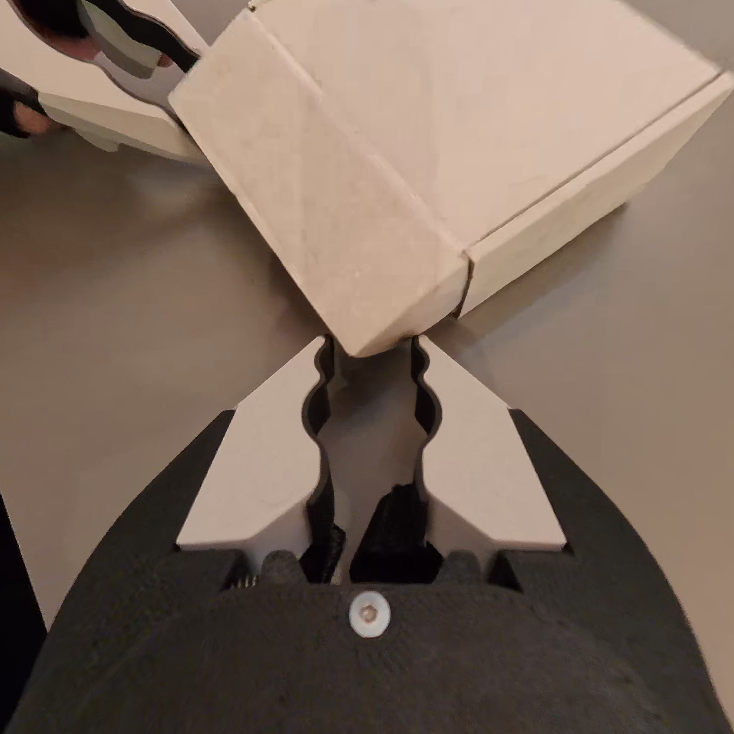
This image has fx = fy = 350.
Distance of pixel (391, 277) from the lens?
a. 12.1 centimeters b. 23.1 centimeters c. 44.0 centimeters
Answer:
a
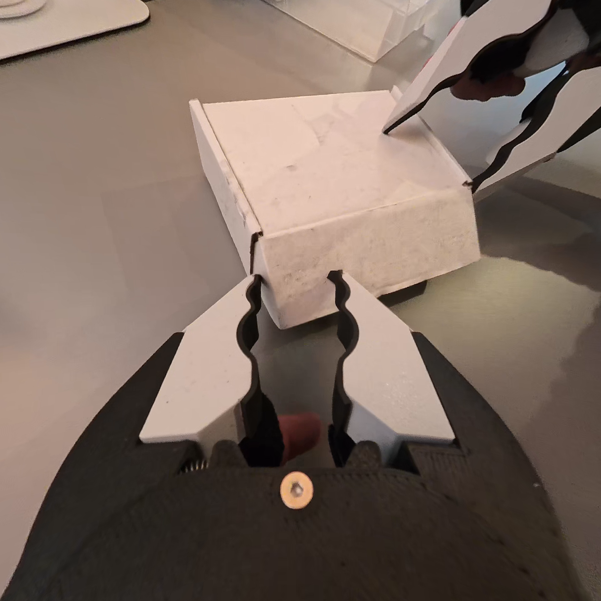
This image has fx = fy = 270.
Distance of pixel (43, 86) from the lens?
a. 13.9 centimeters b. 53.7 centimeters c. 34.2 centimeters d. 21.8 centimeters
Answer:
d
